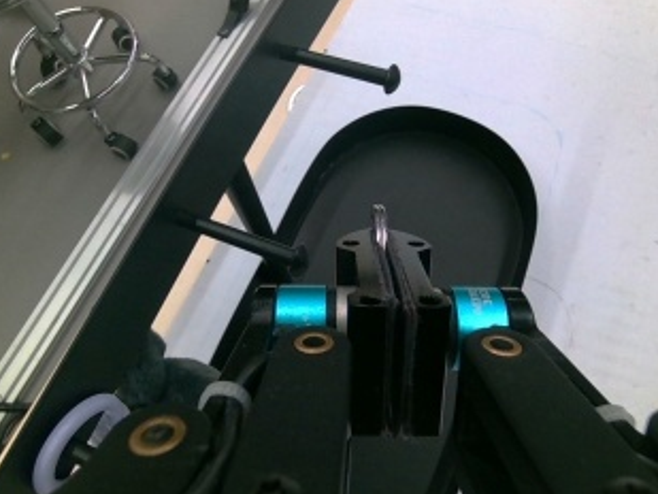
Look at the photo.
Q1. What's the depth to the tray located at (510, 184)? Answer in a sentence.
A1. Judging by eye, the tray located at (510, 184) is 322 mm from the camera.

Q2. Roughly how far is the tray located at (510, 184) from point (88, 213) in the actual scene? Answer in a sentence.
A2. The segment joining the tray located at (510, 184) and point (88, 213) has a length of 1038 mm.

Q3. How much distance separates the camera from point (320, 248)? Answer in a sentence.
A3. From the viewpoint of this photo, point (320, 248) is 319 mm away.

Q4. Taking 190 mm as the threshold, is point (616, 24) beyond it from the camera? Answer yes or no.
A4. Yes

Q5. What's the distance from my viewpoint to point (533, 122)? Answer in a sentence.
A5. Point (533, 122) sits 341 mm from the camera.

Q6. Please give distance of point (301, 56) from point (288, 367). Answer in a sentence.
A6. Taking depth into account, point (301, 56) and point (288, 367) are 119 mm apart.

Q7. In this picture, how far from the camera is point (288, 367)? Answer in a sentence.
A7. Looking through the camera, point (288, 367) is about 64 mm away.

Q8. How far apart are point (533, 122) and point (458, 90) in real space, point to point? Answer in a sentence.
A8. The direct distance between point (533, 122) and point (458, 90) works out to 61 mm.

